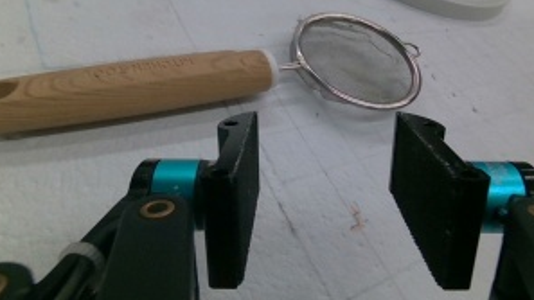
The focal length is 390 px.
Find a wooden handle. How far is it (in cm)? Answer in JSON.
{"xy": [114, 90], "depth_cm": 13.9}
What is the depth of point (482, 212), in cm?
7.2
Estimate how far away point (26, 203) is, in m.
0.12
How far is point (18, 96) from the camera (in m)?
0.12
